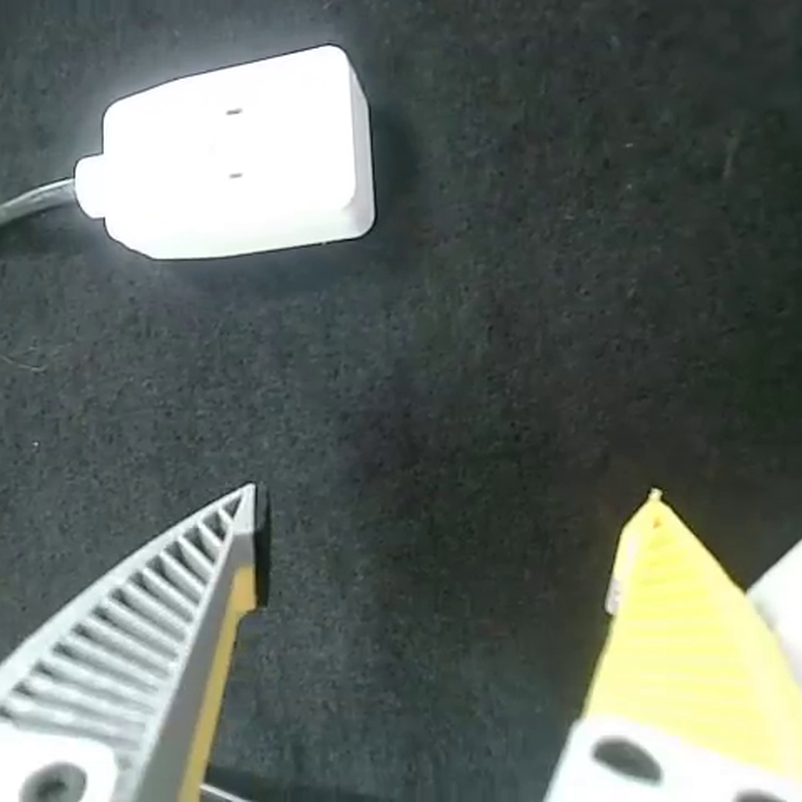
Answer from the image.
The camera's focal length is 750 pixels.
viewer distance to the white rectangular plastic outlet socket ... 4.6 inches
the white rectangular plastic outlet socket major axis length ... 2.0 inches
